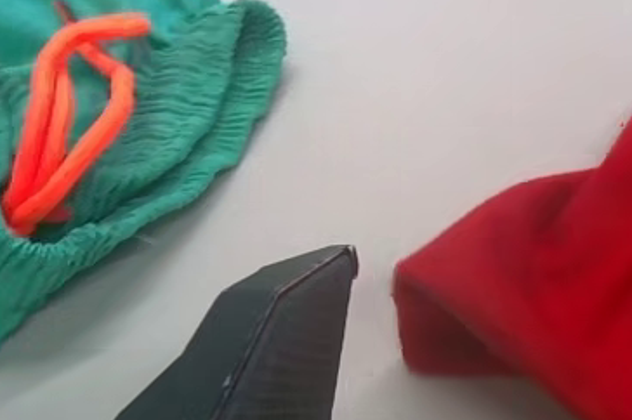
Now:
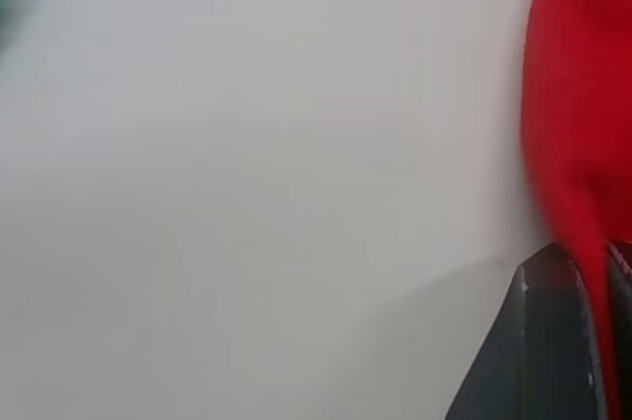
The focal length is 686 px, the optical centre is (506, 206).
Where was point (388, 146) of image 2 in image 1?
[477, 141]
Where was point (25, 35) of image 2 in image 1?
[289, 90]
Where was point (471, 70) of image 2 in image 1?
[528, 100]
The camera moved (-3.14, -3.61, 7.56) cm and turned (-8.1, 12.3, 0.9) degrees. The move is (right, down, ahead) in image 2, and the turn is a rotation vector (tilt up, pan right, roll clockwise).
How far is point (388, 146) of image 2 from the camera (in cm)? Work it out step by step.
Same point in image 1: (477, 141)
Lens distortion: small
Corrected for the turn = (477, 141) rotated by (8.1, -12.3, -0.9) degrees = (321, 39)
Disparity in y = 39 - 146 = -107 px
Pixels from centre = 39 - 206 = -167 px
Depth = (focal length * move down - pixels from centre * move ahead) / disparity = (686 * (-3.61) - (-167) * 7.56) / (-107) = (-2476.46 - (-1262.52)) / (-107) = -1213.94 / (-107) = 11.3 cm
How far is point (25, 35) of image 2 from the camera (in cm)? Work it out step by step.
Same point in image 1: (289, 90)
Lens distortion: too large to triangulate
Estimated depth ~ 12.3 cm
